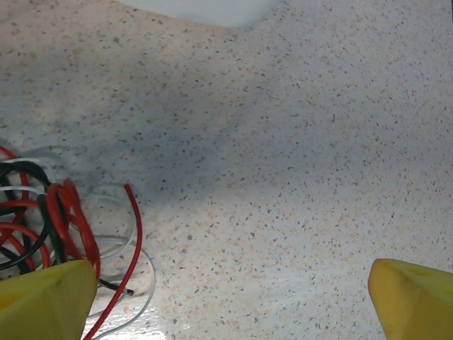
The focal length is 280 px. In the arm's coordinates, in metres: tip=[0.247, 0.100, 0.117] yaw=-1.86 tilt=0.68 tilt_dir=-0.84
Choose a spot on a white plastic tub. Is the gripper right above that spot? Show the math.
White plastic tub: pixel (227, 13)
Going straight down, the gripper lands at: (170, 238)
Gap right in the image ≈ 0.028 m
Gap up in the image ≈ 0.150 m
Image right, in the arm's axes = (cos(yaw), sin(yaw)) = (cos(-1.86), sin(-1.86)) = (-0.285, -0.958)
Image up, in the arm's axes = (-sin(yaw), cos(yaw)) = (0.958, -0.285)
Move = gap right · image right + gap up · image up = 0.028 · (-0.285, -0.958) + 0.150 · (0.958, -0.285) = (0.136, -0.070) m
New position = tip + move = (0.247, 0.100) + (0.136, -0.070) = (0.383, 0.030) m
Distance to move = √(0.136² + (-0.070)²) = 0.153 m
Lined up (within 0.02 m)? 0.153 ≥ 0.02, so no
